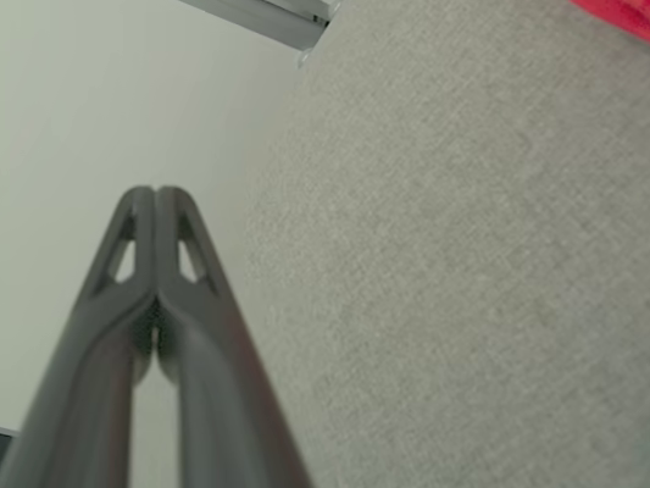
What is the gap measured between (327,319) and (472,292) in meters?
0.082

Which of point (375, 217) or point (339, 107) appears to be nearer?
point (375, 217)

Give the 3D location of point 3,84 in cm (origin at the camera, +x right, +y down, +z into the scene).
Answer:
(-39.1, -19.5, 65.5)

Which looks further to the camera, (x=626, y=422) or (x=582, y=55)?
(x=582, y=55)

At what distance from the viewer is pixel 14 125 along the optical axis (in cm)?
69.8

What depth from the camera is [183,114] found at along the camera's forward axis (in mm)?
743

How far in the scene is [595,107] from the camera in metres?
0.206

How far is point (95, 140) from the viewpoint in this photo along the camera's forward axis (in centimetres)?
74.3

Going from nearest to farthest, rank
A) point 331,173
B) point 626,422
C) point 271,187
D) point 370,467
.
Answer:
point 626,422, point 370,467, point 331,173, point 271,187

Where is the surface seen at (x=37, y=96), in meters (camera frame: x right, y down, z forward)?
(-0.354, -0.183, 0.678)

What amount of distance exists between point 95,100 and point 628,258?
0.656 metres

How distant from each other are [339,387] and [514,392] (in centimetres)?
8.3

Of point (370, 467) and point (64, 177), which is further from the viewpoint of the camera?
point (64, 177)

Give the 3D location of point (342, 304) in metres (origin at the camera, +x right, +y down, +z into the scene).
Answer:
(0.007, 0.026, 0.283)

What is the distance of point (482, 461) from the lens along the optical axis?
208 millimetres

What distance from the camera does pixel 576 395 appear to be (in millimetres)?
190

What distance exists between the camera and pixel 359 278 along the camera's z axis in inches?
10.98

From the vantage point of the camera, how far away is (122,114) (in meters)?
0.723

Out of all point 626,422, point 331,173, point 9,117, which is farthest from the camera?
point 9,117

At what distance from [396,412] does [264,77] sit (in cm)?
56.9

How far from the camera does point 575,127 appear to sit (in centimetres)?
20.9

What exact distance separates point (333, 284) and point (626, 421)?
0.138m

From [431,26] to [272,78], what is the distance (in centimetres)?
46.7
